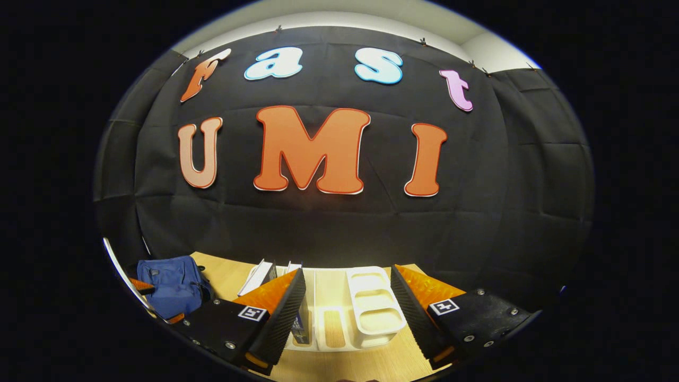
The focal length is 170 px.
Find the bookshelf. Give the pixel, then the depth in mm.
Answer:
[371, 307], 284 mm

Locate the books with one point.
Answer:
(265, 276)

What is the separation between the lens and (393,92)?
0.50 meters

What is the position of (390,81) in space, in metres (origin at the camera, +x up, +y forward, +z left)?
(0.489, 0.489, -0.188)

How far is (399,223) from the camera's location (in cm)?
60.0

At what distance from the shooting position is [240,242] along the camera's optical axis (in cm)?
59.6

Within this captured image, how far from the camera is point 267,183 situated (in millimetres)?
530

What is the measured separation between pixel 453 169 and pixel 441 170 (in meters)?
0.07

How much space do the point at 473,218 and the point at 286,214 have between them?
2.714ft

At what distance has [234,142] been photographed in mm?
496

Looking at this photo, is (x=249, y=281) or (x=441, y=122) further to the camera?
(x=441, y=122)

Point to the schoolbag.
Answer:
[170, 284]

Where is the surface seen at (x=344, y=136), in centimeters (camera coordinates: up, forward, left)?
(21.3, 51.2, -1.0)

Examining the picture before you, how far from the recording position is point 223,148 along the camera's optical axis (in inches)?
19.51

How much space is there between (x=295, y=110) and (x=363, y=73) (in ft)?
1.02

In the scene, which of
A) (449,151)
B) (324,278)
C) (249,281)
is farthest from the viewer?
(449,151)

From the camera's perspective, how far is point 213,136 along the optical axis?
47.7 cm

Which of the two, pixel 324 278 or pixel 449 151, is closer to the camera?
pixel 324 278

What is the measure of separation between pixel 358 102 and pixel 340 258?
652 mm

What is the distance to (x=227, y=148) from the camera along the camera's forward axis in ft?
1.63
